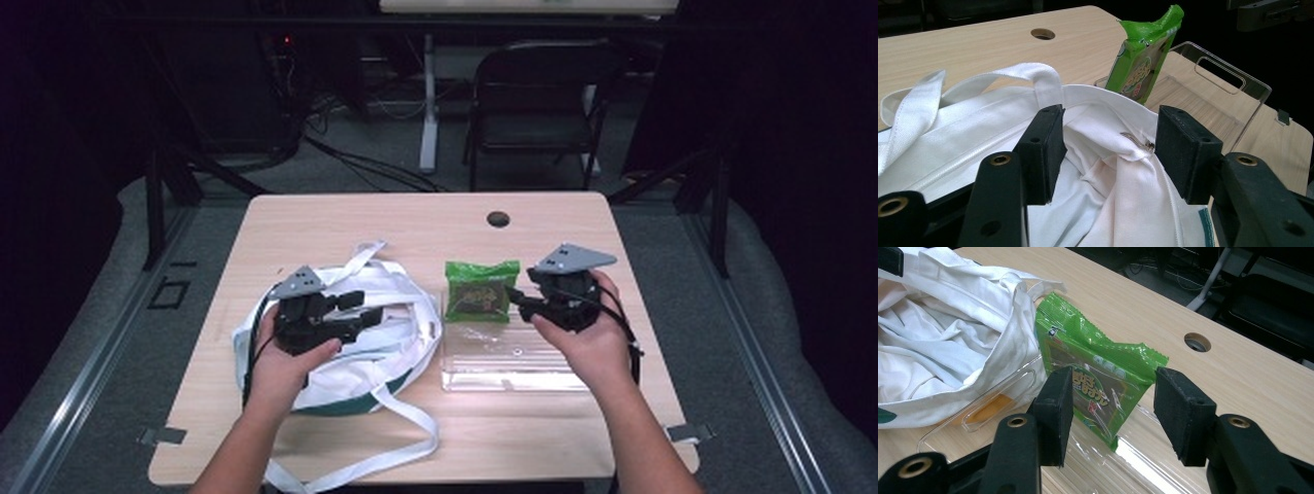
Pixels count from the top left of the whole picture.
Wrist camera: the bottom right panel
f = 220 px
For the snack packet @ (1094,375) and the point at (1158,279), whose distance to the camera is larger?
I'd go with the point at (1158,279).
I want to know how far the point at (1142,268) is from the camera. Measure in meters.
Roughly 1.747 m from the viewpoint.
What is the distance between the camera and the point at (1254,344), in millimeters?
Its depth is about 414 mm.
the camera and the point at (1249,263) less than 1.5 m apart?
Yes
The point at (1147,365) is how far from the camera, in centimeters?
About 15.2 cm.
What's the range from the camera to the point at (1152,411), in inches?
Roughly 12.0 in from the viewpoint.
